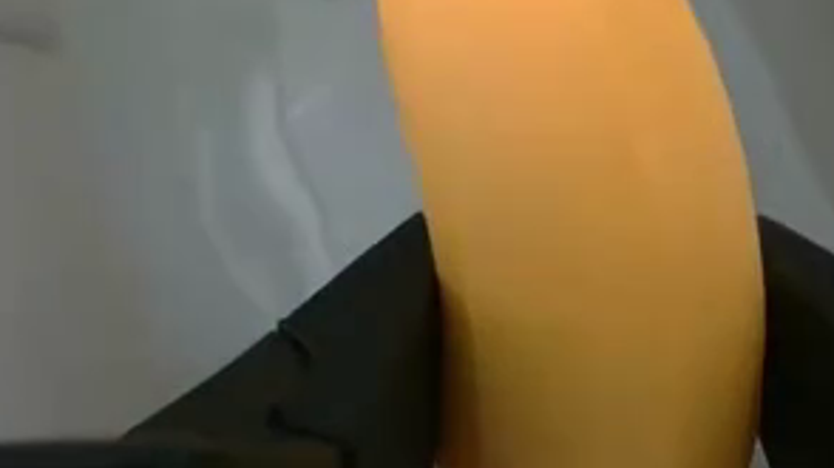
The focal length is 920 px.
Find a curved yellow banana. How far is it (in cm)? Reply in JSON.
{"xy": [565, 123], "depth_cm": 8.0}
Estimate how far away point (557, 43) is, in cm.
8.0
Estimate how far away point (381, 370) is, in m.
0.07
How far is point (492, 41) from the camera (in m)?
0.08
